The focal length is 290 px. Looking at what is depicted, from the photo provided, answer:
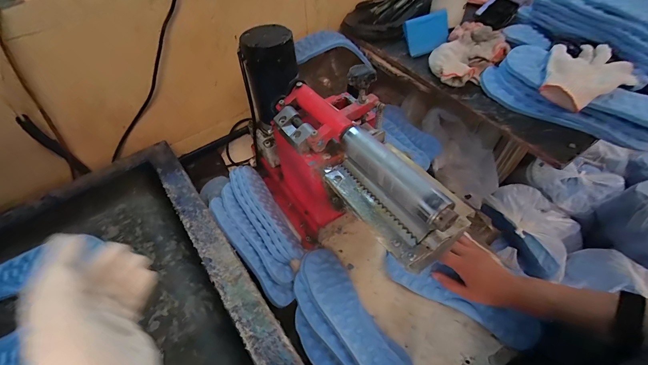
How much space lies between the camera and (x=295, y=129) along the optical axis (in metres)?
0.43

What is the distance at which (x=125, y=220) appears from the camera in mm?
492

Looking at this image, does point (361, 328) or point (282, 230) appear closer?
point (361, 328)

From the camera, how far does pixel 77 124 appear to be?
0.51 metres

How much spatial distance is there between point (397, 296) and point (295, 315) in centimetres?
17.3

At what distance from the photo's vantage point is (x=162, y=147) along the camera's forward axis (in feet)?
1.94

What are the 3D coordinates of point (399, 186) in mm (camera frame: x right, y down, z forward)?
(85, 5, 331)

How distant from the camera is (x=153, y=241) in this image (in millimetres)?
463

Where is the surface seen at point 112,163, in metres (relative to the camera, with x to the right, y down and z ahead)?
(-0.411, -0.037, 0.572)

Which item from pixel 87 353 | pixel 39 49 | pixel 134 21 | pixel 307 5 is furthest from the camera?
pixel 307 5

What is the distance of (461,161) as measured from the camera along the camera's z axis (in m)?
0.67

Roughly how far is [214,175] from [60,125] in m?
0.29

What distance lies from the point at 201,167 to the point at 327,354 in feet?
1.69

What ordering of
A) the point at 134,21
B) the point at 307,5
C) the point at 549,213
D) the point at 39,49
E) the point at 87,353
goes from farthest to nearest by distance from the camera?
the point at 549,213 → the point at 307,5 → the point at 134,21 → the point at 39,49 → the point at 87,353

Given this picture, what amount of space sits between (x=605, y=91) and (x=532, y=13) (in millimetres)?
288

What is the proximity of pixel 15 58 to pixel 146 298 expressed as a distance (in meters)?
0.40

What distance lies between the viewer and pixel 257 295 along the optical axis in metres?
0.40

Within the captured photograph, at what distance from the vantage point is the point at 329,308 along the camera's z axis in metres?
0.44

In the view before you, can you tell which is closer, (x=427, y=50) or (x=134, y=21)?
(x=134, y=21)

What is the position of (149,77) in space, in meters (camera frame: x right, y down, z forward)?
(-0.320, -0.193, 0.540)

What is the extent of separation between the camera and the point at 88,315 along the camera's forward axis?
0.23 m

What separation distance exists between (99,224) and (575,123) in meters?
0.79
